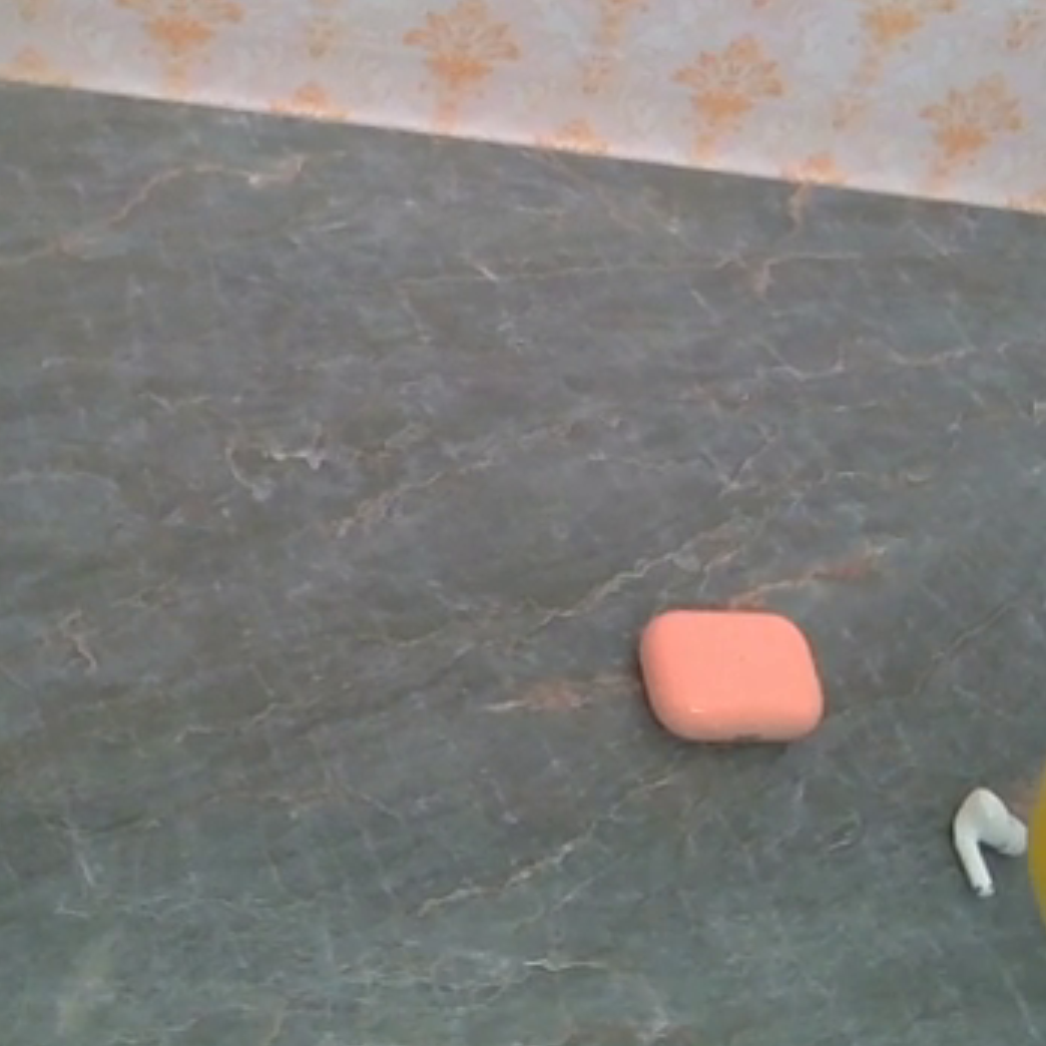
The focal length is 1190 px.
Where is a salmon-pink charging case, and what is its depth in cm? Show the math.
Pixel: (728, 674)
Opposite edges: (644, 676), (819, 676)
Span in the image = 819 - 644 = 175 px
Actual span ≈ 6.0 cm
Depth = focal length × actual span / span in the image = 1190 × 6.0 / 175 = 40.8 cm
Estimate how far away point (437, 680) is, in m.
0.39
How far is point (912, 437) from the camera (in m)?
0.51
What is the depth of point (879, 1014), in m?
0.34
